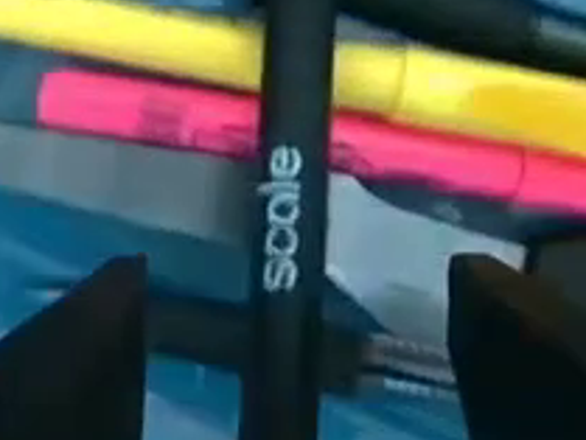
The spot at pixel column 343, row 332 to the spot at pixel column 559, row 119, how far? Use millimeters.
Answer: 41 mm
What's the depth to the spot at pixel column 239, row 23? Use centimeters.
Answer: 12.1 cm
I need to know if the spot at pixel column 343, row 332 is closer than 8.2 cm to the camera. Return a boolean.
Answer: false
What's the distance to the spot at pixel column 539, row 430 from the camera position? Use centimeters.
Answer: 8.7 cm
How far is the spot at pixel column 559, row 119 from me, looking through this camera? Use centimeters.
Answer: 12.4 cm
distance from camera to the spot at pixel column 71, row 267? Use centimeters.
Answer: 13.5 cm
